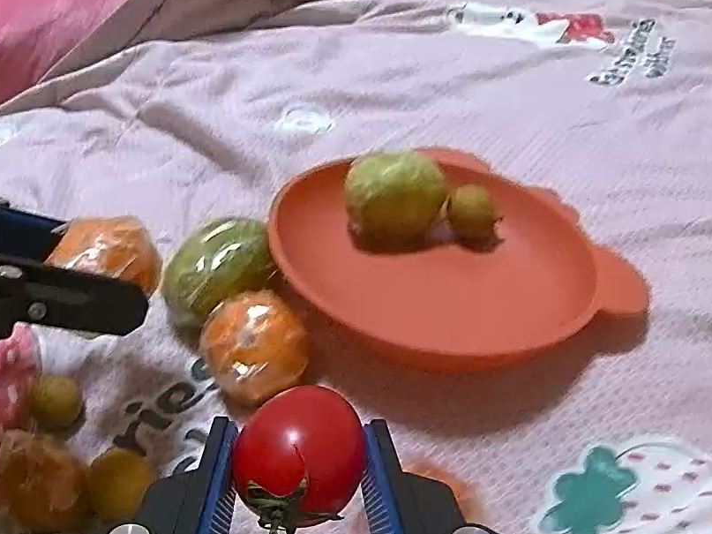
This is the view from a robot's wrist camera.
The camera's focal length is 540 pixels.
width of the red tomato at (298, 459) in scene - 2.9cm
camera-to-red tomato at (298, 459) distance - 10.3cm
